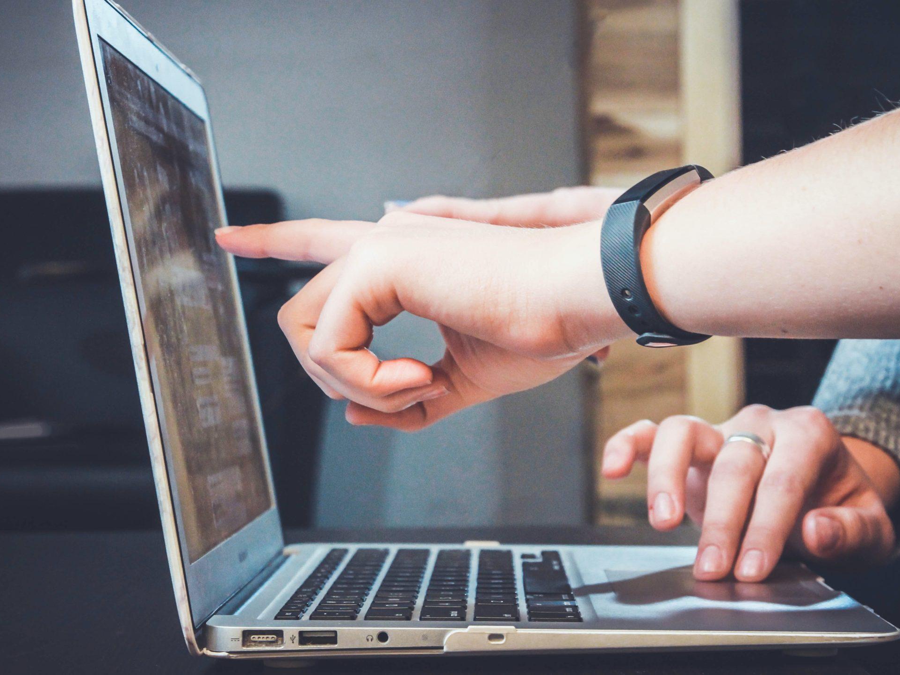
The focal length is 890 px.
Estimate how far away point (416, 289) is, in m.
0.302
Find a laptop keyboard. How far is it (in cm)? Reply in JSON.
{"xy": [438, 586], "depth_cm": 31.4}
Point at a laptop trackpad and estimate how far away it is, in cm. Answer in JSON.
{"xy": [715, 592], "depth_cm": 31.7}
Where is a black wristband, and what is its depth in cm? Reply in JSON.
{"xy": [629, 253], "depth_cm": 28.2}
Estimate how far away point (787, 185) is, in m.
0.258
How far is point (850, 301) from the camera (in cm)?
25.2
